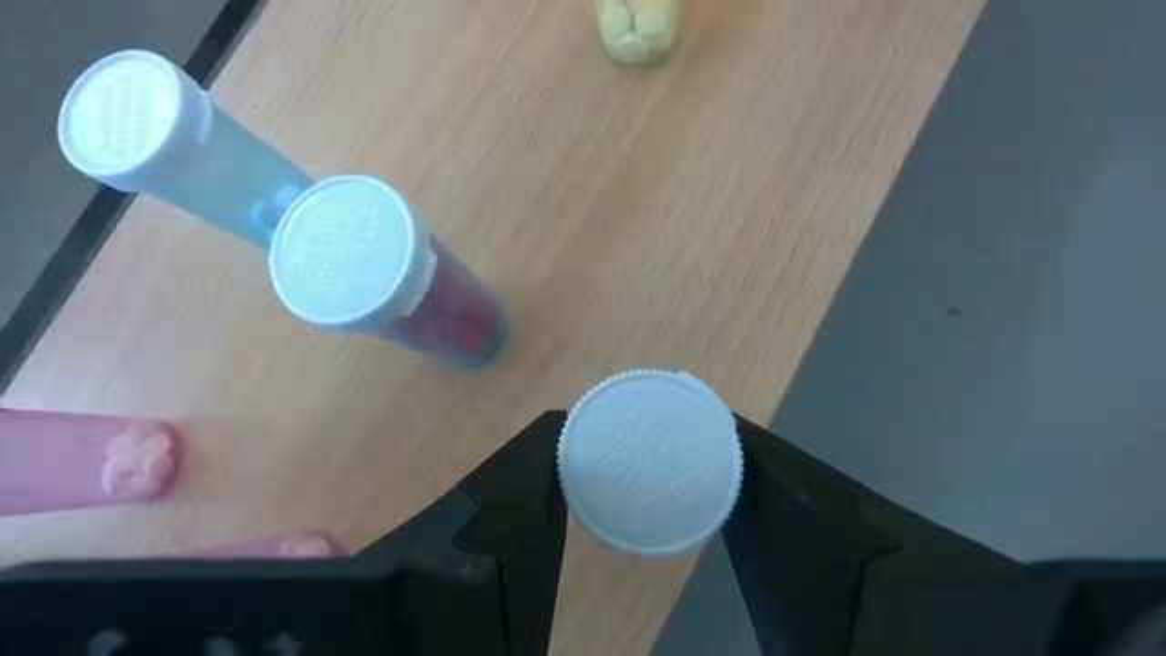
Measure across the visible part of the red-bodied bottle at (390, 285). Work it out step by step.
Real size: about 2.1 cm
Edge pixels: (376, 334), (413, 212)
Size in pixels = sqrt((413 - 376)^2 + (334 - 212)^2) = 127 px
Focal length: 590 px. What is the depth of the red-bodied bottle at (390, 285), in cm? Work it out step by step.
Depth = focal length * real size / size in pixels = 590 * 2.1 / 127 = 9.8 cm
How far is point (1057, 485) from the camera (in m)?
0.169
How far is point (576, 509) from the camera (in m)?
0.087
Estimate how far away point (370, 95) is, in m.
0.175
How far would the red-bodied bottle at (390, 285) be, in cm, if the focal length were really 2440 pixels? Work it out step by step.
Depth = focal length * real size / size in pixels = 2440 * 2.1 / 127 = 40.3 cm
